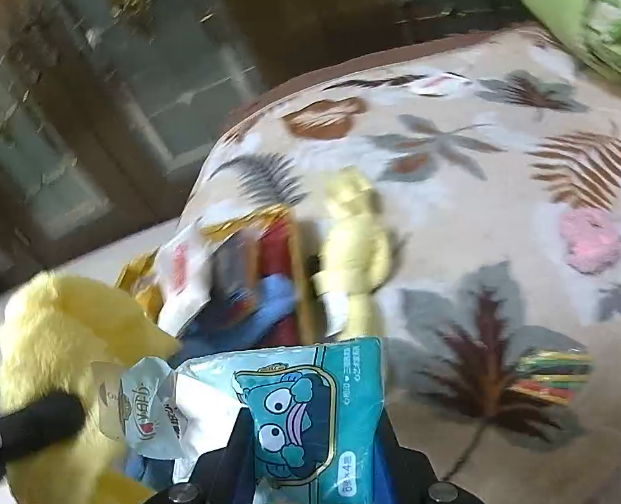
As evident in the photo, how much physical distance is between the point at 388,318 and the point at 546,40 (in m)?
0.589

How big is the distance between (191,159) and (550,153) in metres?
1.214

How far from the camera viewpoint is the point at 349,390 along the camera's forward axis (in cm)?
10.7

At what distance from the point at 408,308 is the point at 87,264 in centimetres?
168.3

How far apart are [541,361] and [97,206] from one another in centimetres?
165.0

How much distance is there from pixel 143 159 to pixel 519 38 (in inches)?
48.70

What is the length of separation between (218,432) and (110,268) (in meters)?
1.546

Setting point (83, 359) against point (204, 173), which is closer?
point (83, 359)

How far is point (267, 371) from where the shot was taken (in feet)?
0.369

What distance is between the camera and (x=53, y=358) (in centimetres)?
12.4

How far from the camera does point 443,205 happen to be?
342 millimetres

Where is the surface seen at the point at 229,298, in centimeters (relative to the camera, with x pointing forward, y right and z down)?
(26.6, -5.6, 3.1)

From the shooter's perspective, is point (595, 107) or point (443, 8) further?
point (443, 8)

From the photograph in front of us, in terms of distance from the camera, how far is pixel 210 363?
12.0 centimetres

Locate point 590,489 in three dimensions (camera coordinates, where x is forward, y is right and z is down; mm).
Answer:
(146, 159, 124)

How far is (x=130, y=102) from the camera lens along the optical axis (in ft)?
3.821

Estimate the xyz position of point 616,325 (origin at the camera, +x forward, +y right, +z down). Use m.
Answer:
(0.206, 0.211, 0.040)

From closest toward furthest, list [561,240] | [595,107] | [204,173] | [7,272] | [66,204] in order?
[561,240] → [595,107] → [204,173] → [66,204] → [7,272]

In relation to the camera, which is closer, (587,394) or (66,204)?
(587,394)

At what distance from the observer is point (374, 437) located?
10.1cm

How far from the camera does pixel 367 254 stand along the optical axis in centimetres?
29.1

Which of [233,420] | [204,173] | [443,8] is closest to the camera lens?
[233,420]

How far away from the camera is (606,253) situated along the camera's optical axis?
0.228 meters
